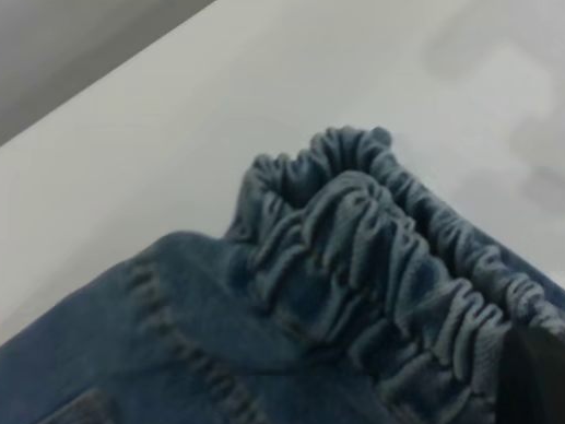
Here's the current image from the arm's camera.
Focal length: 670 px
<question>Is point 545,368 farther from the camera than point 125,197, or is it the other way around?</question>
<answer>point 125,197</answer>
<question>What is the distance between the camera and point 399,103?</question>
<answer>around 40.3 centimetres</answer>
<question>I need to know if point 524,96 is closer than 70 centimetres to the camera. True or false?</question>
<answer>true</answer>
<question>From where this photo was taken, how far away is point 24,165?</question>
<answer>around 41.3 centimetres</answer>
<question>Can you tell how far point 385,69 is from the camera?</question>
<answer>around 41.4 centimetres</answer>
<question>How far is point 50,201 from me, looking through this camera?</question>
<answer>around 39.7 centimetres</answer>
